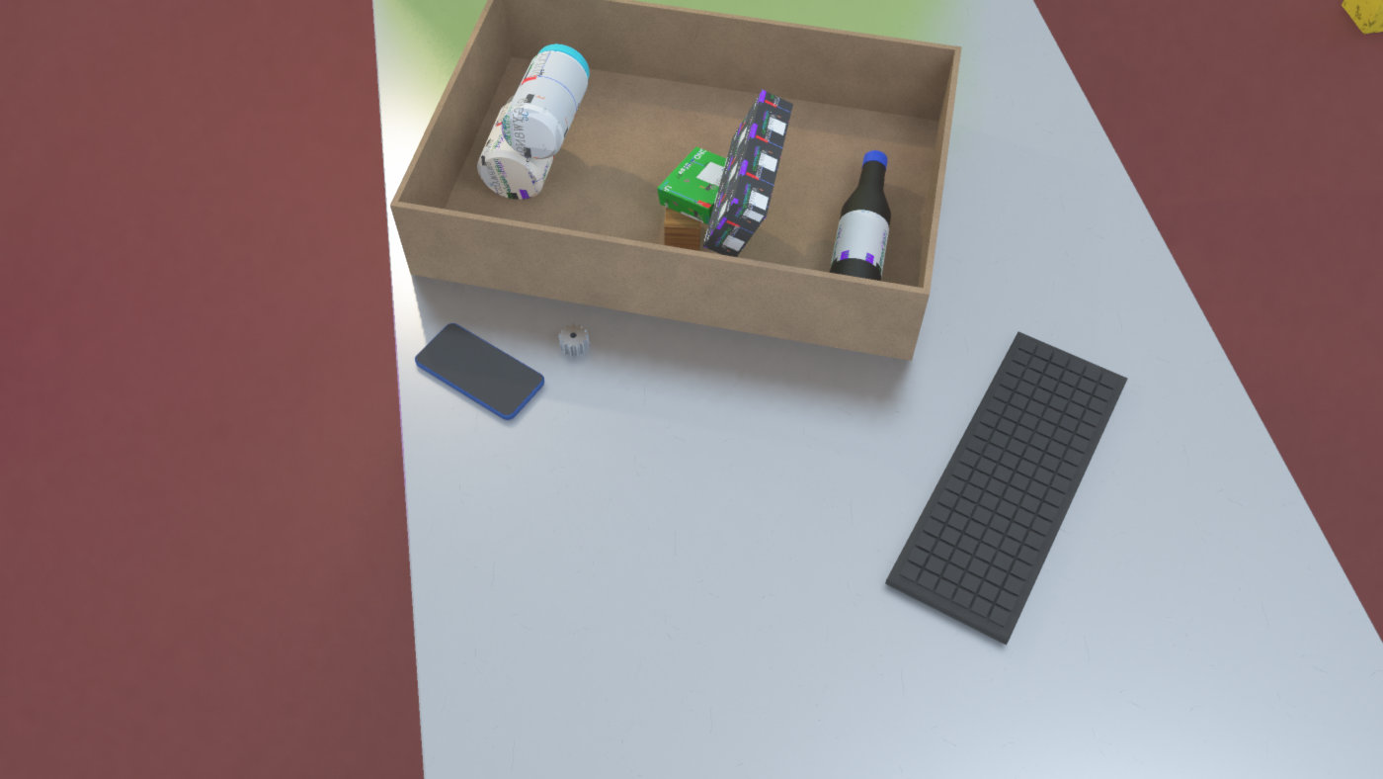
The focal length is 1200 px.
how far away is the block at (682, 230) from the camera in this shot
4.7 feet
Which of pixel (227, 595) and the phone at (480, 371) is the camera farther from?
Pixel (227, 595)
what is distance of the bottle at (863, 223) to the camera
4.6 feet
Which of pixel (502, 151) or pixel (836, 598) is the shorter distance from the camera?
Pixel (836, 598)
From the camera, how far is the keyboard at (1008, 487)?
4.1 feet
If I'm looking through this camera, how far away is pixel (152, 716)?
6.4 feet
